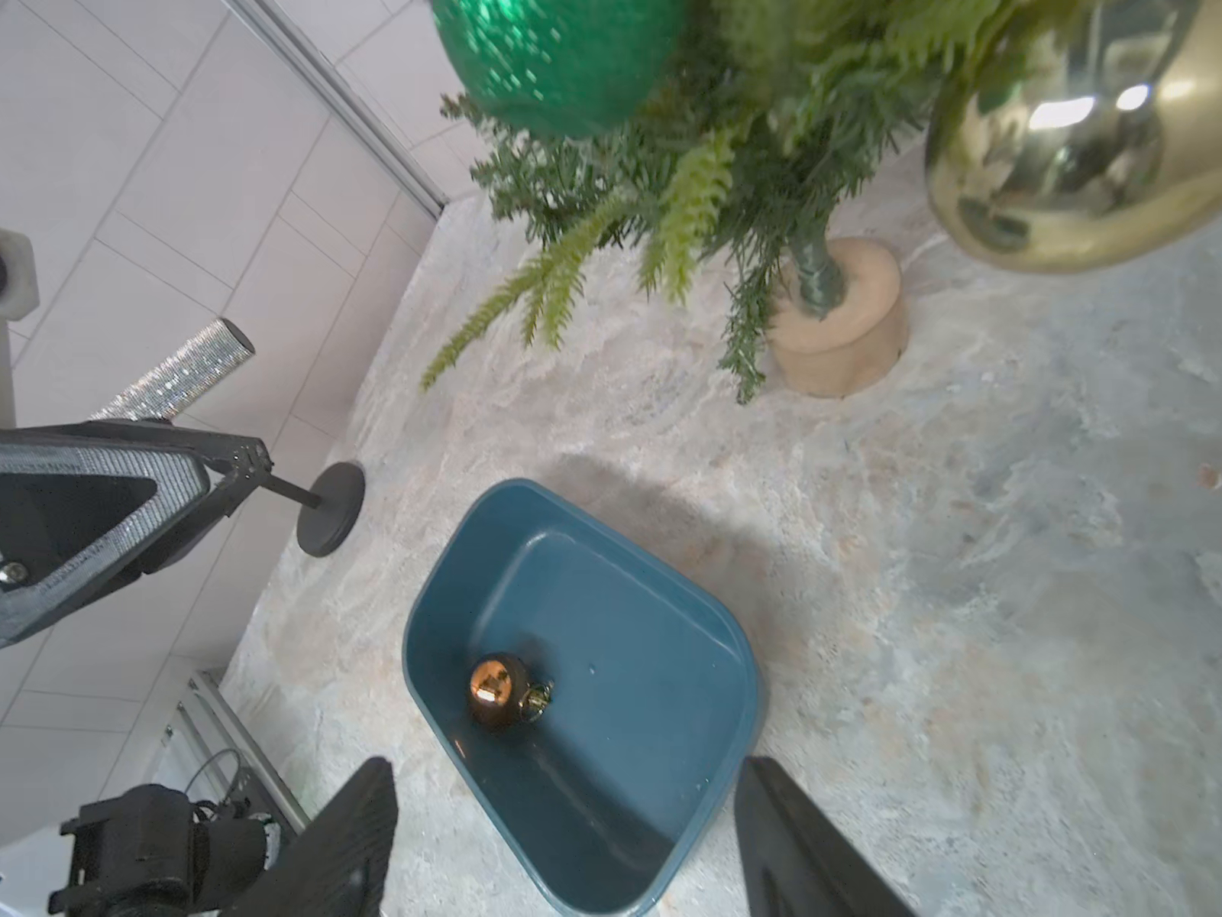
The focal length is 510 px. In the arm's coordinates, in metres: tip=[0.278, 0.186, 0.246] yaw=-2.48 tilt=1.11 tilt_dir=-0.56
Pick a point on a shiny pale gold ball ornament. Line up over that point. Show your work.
Shiny pale gold ball ornament: pixel (1128, 112)
Going straight down, the gripper lands at: (827, 803)
Gap right in the image ≈ 0.116 m
Gap up in the image ≈ 0.096 m
Image right, in the arm's axes = (cos(yaw), sin(yaw)) = (cos(-2.48), sin(-2.48)) = (-0.789, -0.614)
Image up, in the arm's axes = (-sin(yaw), cos(yaw)) = (0.614, -0.789)
Move = gap right × image right + gap up × image up = 0.116 × (-0.789, -0.614) + 0.096 × (0.614, -0.789) = (-0.033, -0.147) m
Target = tip + move = (0.278, 0.186) + (-0.033, -0.147) = (0.245, 0.039) m
Distance to move = √((-0.033)² + (-0.147)²) = 0.151 m
Lined up before the move (within 0.02 m)? 0.151 ≥ 0.02, so no
